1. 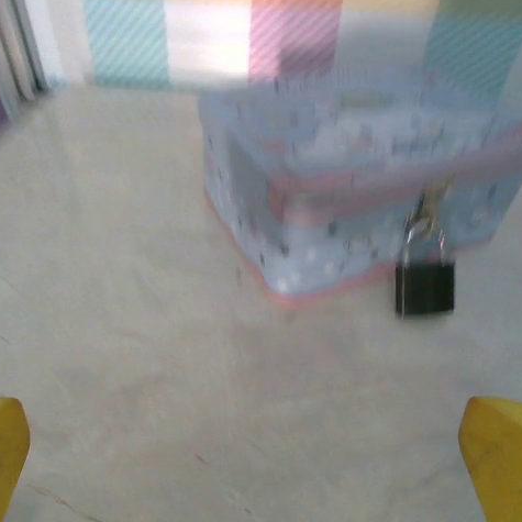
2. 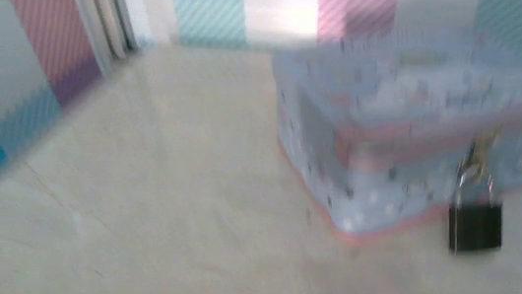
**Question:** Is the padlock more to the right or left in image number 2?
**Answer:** right

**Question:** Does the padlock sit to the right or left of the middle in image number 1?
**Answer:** right

